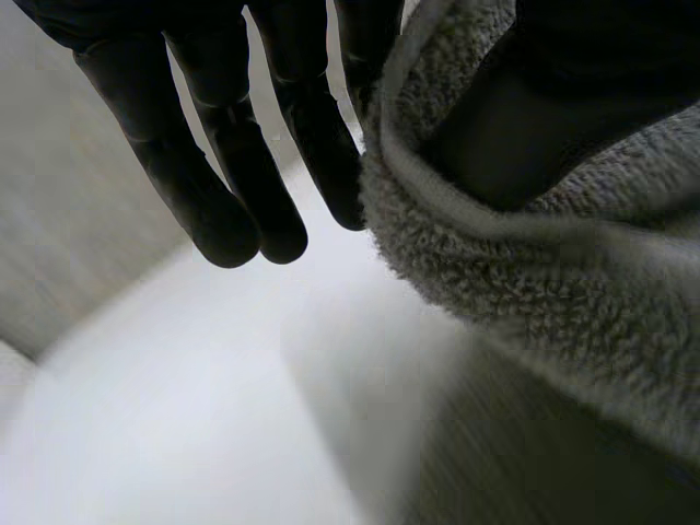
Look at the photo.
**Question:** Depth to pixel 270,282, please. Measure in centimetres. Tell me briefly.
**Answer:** The camera is 40.6 cm from pixel 270,282.

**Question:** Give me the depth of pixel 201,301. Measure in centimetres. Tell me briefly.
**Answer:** The depth is 46.2 cm.

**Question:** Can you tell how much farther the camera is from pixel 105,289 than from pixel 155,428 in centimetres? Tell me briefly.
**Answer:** Depth difference is 30.7 cm.

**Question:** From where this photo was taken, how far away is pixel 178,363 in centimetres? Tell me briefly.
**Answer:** About 38.5 cm from the camera.

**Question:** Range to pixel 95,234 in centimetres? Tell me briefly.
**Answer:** That's 60.5 cm.

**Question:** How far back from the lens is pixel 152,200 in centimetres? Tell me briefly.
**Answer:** Close to 61.6 cm.

